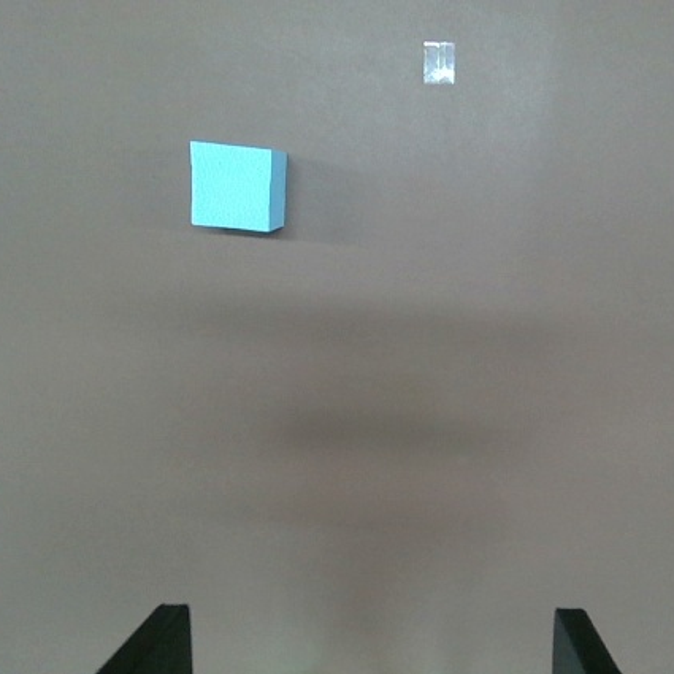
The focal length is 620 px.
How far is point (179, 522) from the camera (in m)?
0.624
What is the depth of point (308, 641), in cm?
67.7
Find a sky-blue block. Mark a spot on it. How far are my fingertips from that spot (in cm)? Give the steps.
Where the fingertips would meet: pixel (375, 619), depth ≈ 16.4 cm
Sky-blue block: pixel (238, 181), depth ≈ 45.8 cm
Forward = object depth − fingertip depth = 45.8 − 16.4 = 29.4 cm
Right of the fingertips ≈ -12.1 cm
Down from the fingertips ≈ -21.6 cm
Distance = √(forward² + right² + down²) = √(29.4² + (-12.1)² + (-21.6)²) = 38.4 cm
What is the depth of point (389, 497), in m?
0.617
